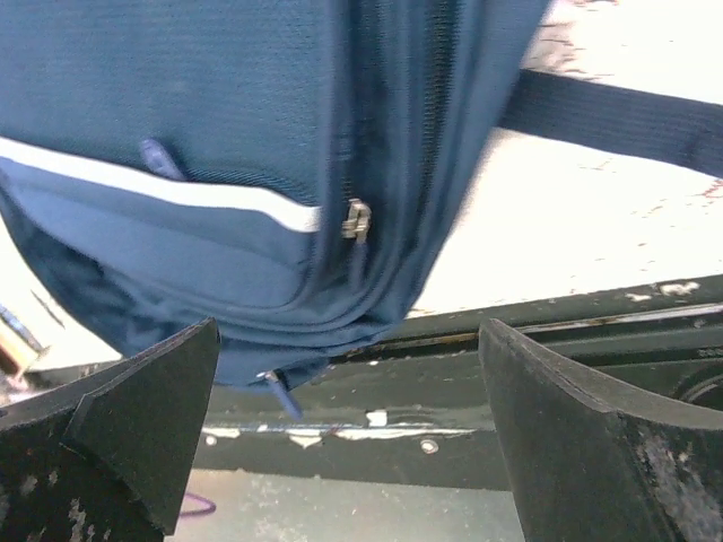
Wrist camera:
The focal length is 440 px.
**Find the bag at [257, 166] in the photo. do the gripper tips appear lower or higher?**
Lower.

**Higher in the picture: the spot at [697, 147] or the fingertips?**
The spot at [697, 147].

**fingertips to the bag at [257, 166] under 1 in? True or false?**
False.

